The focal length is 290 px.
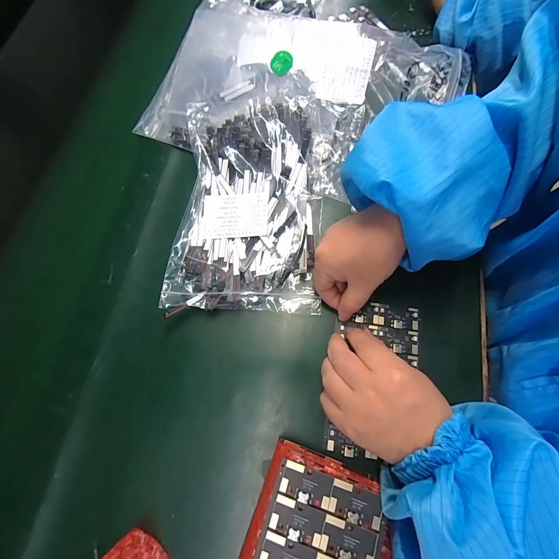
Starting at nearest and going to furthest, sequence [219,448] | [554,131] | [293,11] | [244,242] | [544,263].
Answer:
[554,131] < [544,263] < [219,448] < [244,242] < [293,11]

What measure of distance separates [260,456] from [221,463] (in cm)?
3.5

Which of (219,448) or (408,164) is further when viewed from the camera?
(219,448)

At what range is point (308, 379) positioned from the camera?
0.873 feet

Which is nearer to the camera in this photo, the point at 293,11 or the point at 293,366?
the point at 293,366

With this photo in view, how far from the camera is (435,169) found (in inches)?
7.31

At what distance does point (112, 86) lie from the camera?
1.075 metres

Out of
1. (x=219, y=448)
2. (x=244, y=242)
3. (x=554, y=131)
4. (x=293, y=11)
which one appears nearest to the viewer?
(x=554, y=131)

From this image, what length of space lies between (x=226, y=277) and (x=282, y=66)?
0.778ft

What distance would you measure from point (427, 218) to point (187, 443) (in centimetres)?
26.3

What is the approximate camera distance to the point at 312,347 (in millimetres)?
273

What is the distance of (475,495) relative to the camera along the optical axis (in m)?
0.165

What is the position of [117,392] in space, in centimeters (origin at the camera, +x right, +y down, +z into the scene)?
(-15.0, 10.5, 26.6)

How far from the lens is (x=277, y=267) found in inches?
10.82

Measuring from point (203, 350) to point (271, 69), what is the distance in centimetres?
30.8

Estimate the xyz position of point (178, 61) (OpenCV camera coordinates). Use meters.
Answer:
(-0.122, -0.264, 0.347)

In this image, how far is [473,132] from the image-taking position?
0.182 m

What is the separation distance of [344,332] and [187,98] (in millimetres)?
319

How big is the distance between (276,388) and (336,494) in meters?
0.090

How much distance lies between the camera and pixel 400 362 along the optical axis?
21.5cm

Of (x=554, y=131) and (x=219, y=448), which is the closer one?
(x=554, y=131)

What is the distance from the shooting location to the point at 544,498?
0.522 feet

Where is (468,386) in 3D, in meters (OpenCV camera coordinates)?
(0.199, 0.113, 0.304)
